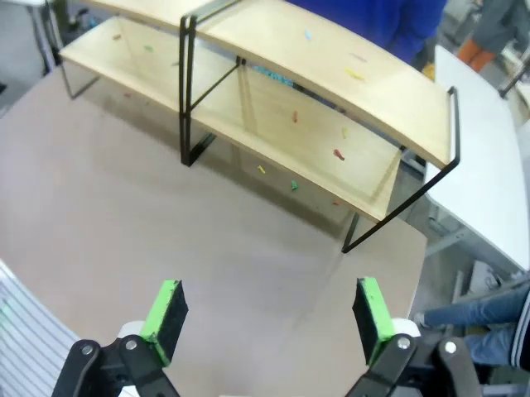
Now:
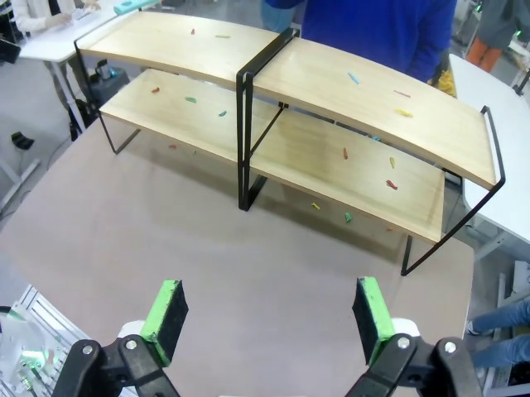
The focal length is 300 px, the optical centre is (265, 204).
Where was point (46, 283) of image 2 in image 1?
out of view
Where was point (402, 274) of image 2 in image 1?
[343, 251]
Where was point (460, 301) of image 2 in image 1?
[404, 289]
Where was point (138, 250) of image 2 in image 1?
[76, 196]
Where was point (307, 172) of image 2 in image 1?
[250, 130]
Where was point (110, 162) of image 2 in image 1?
[65, 106]
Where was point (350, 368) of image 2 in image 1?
[275, 342]
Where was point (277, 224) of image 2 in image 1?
[217, 183]
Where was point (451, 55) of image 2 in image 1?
[438, 47]
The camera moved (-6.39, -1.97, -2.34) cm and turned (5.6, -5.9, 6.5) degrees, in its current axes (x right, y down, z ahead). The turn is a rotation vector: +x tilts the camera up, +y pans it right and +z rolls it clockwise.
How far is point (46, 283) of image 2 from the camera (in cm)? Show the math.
In image 1: out of view, so can't triangulate
Depth by eye ≈ 55.3 cm
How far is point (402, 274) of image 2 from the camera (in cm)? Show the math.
In image 1: (343, 251)
Lens distortion: too large to triangulate
Depth by eye ≈ 62.4 cm
